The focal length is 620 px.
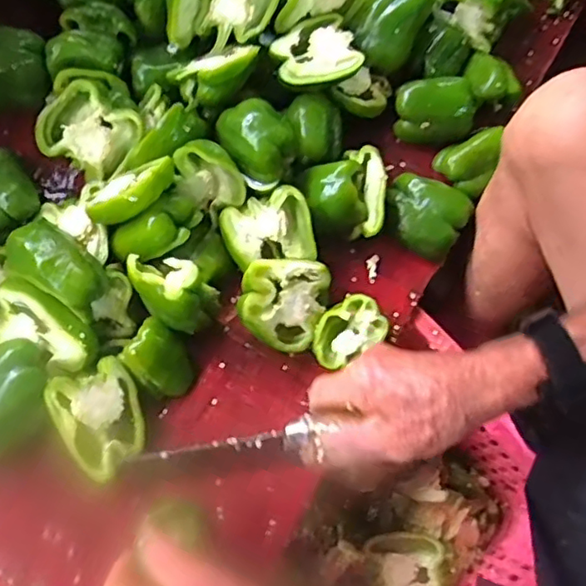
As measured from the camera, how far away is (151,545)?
454 millimetres

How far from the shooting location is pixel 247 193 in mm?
572

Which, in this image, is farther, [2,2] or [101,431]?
[2,2]

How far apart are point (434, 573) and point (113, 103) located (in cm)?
56.8

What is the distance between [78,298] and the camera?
0.522 meters

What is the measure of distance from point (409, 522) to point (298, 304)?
294 mm

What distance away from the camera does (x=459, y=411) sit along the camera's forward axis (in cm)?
38.4

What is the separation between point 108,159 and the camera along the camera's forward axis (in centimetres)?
58.7

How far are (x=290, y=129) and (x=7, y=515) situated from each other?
421 millimetres

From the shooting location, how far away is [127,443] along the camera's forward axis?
1.719ft

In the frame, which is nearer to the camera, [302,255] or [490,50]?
[302,255]

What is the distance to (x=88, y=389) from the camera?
1.691ft

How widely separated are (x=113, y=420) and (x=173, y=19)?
0.381 m

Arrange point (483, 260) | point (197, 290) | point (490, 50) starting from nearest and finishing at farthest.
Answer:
point (197, 290) → point (483, 260) → point (490, 50)

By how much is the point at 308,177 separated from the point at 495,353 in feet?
0.870

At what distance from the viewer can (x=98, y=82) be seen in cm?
58.2

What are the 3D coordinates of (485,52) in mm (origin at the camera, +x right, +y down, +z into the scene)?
(203, -254, 649)

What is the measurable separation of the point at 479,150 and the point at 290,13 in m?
0.227

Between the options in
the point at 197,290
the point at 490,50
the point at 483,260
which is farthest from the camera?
the point at 490,50

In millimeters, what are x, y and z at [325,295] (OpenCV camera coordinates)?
(29, 2, 554)

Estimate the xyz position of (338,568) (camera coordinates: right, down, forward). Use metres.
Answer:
(0.049, 0.297, 0.662)

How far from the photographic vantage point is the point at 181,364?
55.4 cm
